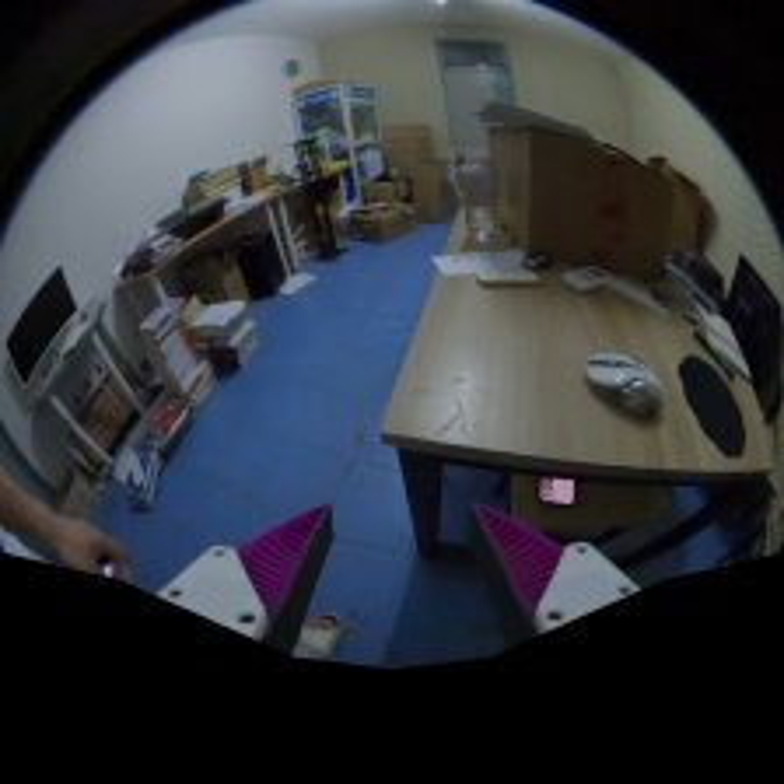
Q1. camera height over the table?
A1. 25.7 centimetres

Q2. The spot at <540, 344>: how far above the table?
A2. 0.0 centimetres

